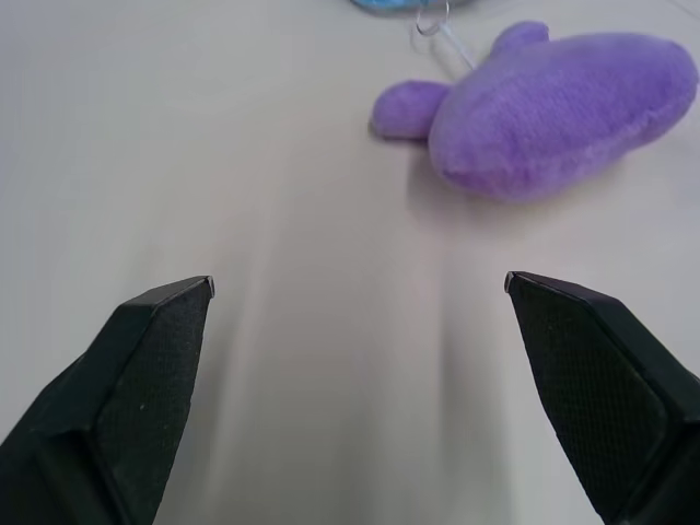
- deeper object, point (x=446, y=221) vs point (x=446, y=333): point (x=446, y=221)
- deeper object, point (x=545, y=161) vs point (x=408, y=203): point (x=408, y=203)
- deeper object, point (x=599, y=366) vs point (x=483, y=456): point (x=483, y=456)
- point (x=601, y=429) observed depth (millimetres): 68
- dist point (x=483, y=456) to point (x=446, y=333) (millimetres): 42
